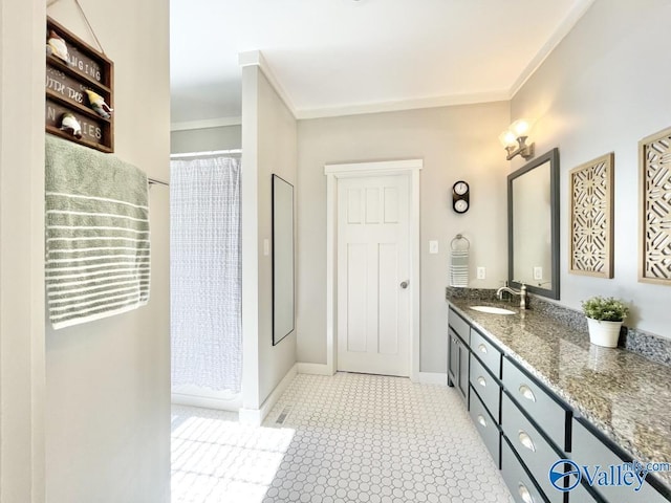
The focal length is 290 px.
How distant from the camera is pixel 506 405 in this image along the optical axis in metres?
1.42

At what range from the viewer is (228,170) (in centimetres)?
215

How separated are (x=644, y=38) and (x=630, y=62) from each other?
0.29 feet

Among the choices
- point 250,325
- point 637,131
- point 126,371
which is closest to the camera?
point 126,371

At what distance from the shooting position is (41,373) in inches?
20.5

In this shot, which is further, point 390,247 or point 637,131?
point 390,247

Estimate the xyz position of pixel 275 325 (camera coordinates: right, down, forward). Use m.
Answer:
(-0.48, 0.59, 2.32)

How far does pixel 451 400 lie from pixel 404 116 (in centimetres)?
247

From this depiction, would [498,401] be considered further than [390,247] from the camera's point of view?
No

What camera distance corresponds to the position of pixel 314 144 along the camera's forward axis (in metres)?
2.83

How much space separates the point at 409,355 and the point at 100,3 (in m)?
2.93

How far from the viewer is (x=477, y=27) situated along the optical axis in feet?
5.84

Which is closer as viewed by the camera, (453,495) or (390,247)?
(453,495)

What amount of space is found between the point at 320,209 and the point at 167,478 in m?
2.17

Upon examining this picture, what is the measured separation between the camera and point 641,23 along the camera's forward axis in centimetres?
125

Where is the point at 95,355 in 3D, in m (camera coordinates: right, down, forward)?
(-0.74, 0.32, 0.91)

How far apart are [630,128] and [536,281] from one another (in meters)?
1.09

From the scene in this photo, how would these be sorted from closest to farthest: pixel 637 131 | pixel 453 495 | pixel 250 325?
pixel 637 131
pixel 453 495
pixel 250 325

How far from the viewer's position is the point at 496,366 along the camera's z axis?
152 cm

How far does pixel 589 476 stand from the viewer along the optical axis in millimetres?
877

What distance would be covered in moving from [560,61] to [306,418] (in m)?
2.90

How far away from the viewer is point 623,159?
1.34 meters

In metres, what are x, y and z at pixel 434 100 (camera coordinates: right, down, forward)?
(0.87, -1.34, 2.57)
